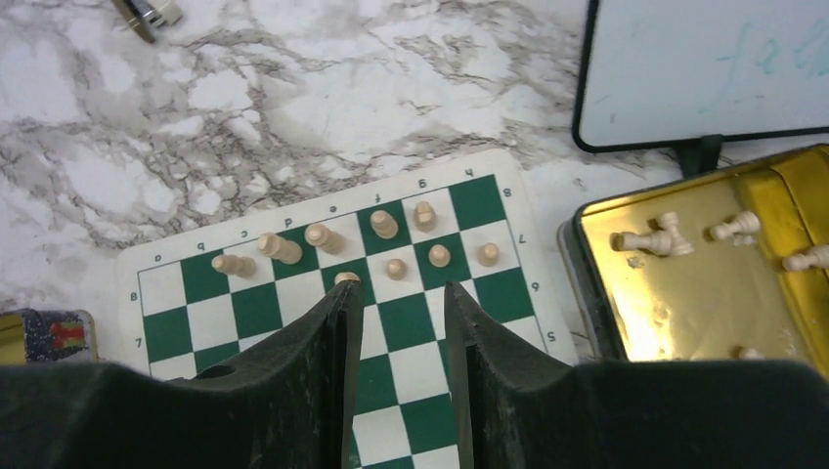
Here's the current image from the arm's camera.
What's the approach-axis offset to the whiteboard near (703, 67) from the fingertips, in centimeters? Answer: Looking down the gripper's axis, the fingertips are behind the whiteboard near (703, 67) by 16.9 cm.
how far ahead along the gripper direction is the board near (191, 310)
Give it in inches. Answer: Along the tool axis, the board near (191, 310) sits beyond the tool tip by 3.5 in.
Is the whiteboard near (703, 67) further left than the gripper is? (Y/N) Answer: N
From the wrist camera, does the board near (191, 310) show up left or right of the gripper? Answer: To grasp the board near (191, 310), the jaws have to slide left.
